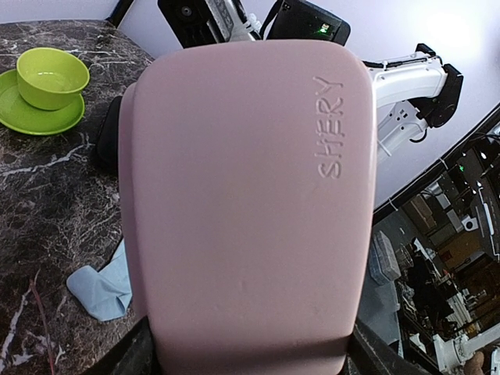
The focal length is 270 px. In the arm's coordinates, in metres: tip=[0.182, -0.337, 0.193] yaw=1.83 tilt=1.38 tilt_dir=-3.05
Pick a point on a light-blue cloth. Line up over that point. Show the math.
Light-blue cloth: at (103, 292)
Going straight down, the gripper lands at: (249, 330)
Error right in the picture ≈ -0.033 m
Error up in the picture ≈ 0.069 m
Picture right, in the arm's axes = (cos(yaw), sin(yaw)) = (cos(1.83), sin(1.83)) = (-0.256, 0.967)
Picture up, in the arm's axes = (-sin(yaw), cos(yaw)) = (-0.967, -0.256)
Move = error right × picture right + error up × picture up = -0.033 × (-0.256, 0.967) + 0.069 × (-0.967, -0.256) = (-0.058, -0.050) m
Goal = tip + move = (0.182, -0.337) + (-0.058, -0.050) = (0.124, -0.387) m
Distance to move = √((-0.058)² + (-0.050)²) = 0.077 m
Lined up before moving (within 0.02 m)? 0.077 ≥ 0.02, so no
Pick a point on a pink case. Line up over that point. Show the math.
Pink case: at (247, 138)
Going straight down, the gripper lands at: (249, 330)
Error right in the picture ≈ -0.044 m
Error up in the picture ≈ 0.022 m
Picture right, in the arm's axes = (cos(yaw), sin(yaw)) = (cos(1.83), sin(1.83)) = (-0.256, 0.967)
Picture up, in the arm's axes = (-sin(yaw), cos(yaw)) = (-0.967, -0.256)
Move = error right × picture right + error up × picture up = -0.044 × (-0.256, 0.967) + 0.022 × (-0.967, -0.256) = (-0.010, -0.048) m
Goal = tip + move = (0.182, -0.337) + (-0.010, -0.048) = (0.172, -0.385) m
Distance to move = √((-0.010)² + (-0.048)²) = 0.049 m
Lined up before moving (within 0.02 m)? 0.049 ≥ 0.02, so no
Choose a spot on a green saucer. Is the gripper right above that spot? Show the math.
Green saucer: at (25, 119)
Going straight down, the gripper lands at: (249, 330)
Error right in the picture ≈ -0.225 m
Error up in the picture ≈ 0.220 m
Picture right, in the arm's axes = (cos(yaw), sin(yaw)) = (cos(1.83), sin(1.83)) = (-0.256, 0.967)
Picture up, in the arm's axes = (-sin(yaw), cos(yaw)) = (-0.967, -0.256)
Move = error right × picture right + error up × picture up = -0.225 × (-0.256, 0.967) + 0.220 × (-0.967, -0.256) = (-0.155, -0.274) m
Goal = tip + move = (0.182, -0.337) + (-0.155, -0.274) = (0.027, -0.611) m
Distance to move = √((-0.155)² + (-0.274)²) = 0.315 m
Lined up (within 0.02 m)? 0.315 ≥ 0.02, so no
